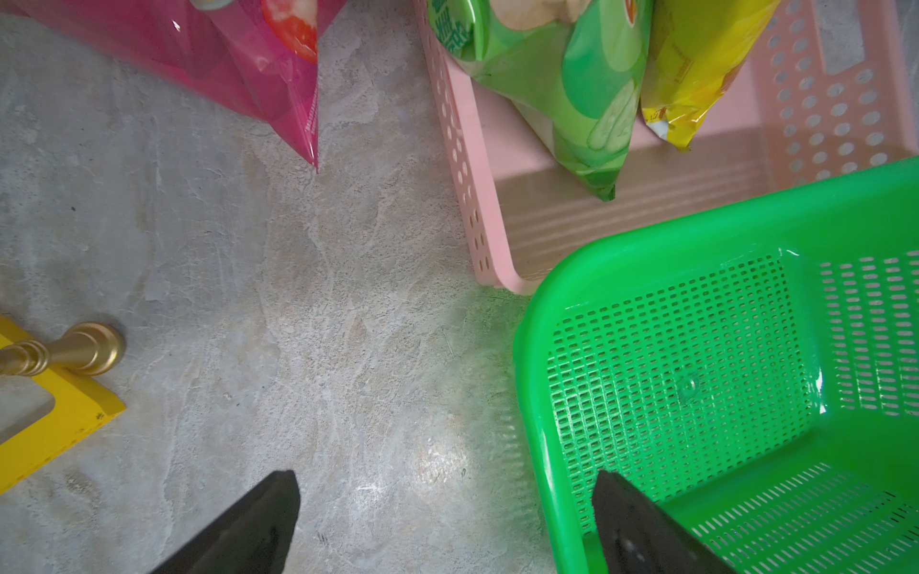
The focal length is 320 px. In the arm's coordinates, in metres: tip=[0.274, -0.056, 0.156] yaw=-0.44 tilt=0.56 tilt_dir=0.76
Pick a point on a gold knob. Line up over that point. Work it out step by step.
Gold knob: pixel (87, 351)
Spot straight below the gripper: (406, 380)
Offset right in the image ≈ -0.184 m
Offset up in the image ≈ 0.026 m
Image right, in the arm's axes = (cos(yaw), sin(yaw)) = (cos(-0.44), sin(-0.44)) = (0.905, -0.426)
Image up, in the arm's axes = (-sin(yaw), cos(yaw)) = (0.426, 0.905)
Move = offset right × image right + offset up × image up = -0.184 × (0.905, -0.426) + 0.026 × (0.426, 0.905) = (-0.155, 0.102) m
New position = tip + move = (0.274, -0.056) + (-0.155, 0.102) = (0.119, 0.046) m
Length of the move = √((-0.155)² + 0.102²) = 0.186 m
Lined up to begin with (within 0.02 m)? 0.186 ≥ 0.02, so no
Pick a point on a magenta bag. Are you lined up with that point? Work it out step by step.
Magenta bag: pixel (237, 49)
Spot straight below the gripper: (406, 380)
Offset right in the image ≈ -0.082 m
Offset up in the image ≈ 0.153 m
Image right, in the arm's axes = (cos(yaw), sin(yaw)) = (cos(-0.44), sin(-0.44)) = (0.905, -0.426)
Image up, in the arm's axes = (-sin(yaw), cos(yaw)) = (0.426, 0.905)
Move = offset right × image right + offset up × image up = -0.082 × (0.905, -0.426) + 0.153 × (0.426, 0.905) = (-0.009, 0.173) m
New position = tip + move = (0.274, -0.056) + (-0.009, 0.173) = (0.265, 0.117) m
Length of the move = √((-0.009)² + 0.173²) = 0.173 m
Lined up (within 0.02 m)? 0.173 ≥ 0.02, so no
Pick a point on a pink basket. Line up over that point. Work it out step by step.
Pink basket: pixel (799, 124)
Spot straight below the gripper: (406, 380)
Offset right in the image ≈ 0.336 m
Offset up in the image ≈ 0.199 m
Image right, in the arm's axes = (cos(yaw), sin(yaw)) = (cos(-0.44), sin(-0.44)) = (0.905, -0.426)
Image up, in the arm's axes = (-sin(yaw), cos(yaw)) = (0.426, 0.905)
Move = offset right × image right + offset up × image up = 0.336 × (0.905, -0.426) + 0.199 × (0.426, 0.905) = (0.389, 0.037) m
New position = tip + move = (0.274, -0.056) + (0.389, 0.037) = (0.663, -0.019) m
Length of the move = √(0.389² + 0.037²) = 0.391 m
Lined up to begin with (within 0.02 m)? 0.391 ≥ 0.02, so no
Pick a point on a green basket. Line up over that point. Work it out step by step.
Green basket: pixel (716, 357)
Spot straight below the gripper: (406, 380)
Offset right in the image ≈ 0.274 m
Offset up in the image ≈ 0.008 m
Image right, in the arm's axes = (cos(yaw), sin(yaw)) = (cos(-0.44), sin(-0.44)) = (0.905, -0.426)
Image up, in the arm's axes = (-sin(yaw), cos(yaw)) = (0.426, 0.905)
Move = offset right × image right + offset up × image up = 0.274 × (0.905, -0.426) + 0.008 × (0.426, 0.905) = (0.251, -0.109) m
New position = tip + move = (0.274, -0.056) + (0.251, -0.109) = (0.525, -0.165) m
Length of the move = √(0.251² + (-0.109)²) = 0.274 m
Lined up to begin with (within 0.02 m)? 0.274 ≥ 0.02, so no
